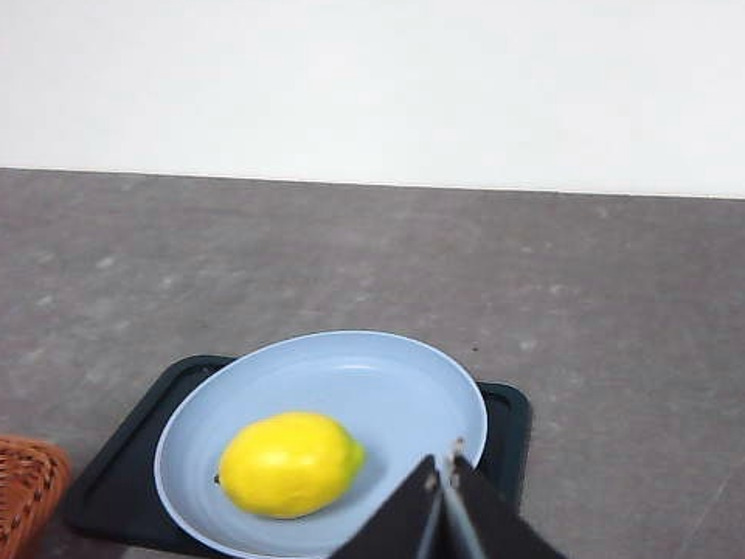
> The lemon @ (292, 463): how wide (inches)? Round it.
around 3 in
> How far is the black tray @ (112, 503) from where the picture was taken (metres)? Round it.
around 0.43 m
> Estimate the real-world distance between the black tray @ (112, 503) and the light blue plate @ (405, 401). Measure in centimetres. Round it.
around 19 cm
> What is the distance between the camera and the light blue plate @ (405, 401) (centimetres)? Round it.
around 48 cm
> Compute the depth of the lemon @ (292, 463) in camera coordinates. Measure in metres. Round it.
around 0.38 m
